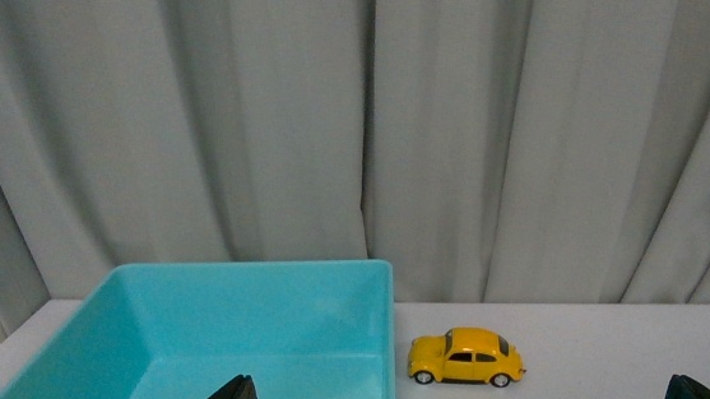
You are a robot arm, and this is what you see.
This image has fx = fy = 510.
Please work out how wide the toy located at <463, 355> is.
[A] 0.02 m [B] 0.01 m [C] 0.10 m [D] 0.05 m
D
Looking at this photo, what's the depth of the toy located at <463, 355>?
[A] 0.45 m [B] 0.76 m
A
How long do you think the toy located at <463, 355> is?
[A] 0.05 m [B] 0.21 m [C] 0.10 m [D] 0.02 m
C
